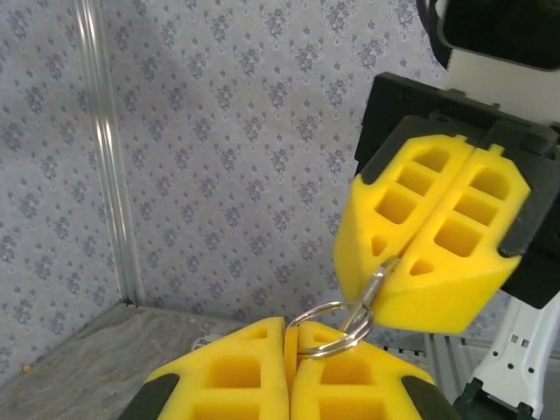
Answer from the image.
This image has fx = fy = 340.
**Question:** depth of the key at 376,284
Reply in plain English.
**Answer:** Roughly 88 millimetres from the viewpoint.

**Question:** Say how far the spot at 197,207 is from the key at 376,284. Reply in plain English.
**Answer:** It comes to 748 millimetres.

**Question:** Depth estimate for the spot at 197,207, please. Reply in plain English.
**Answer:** Around 801 millimetres.

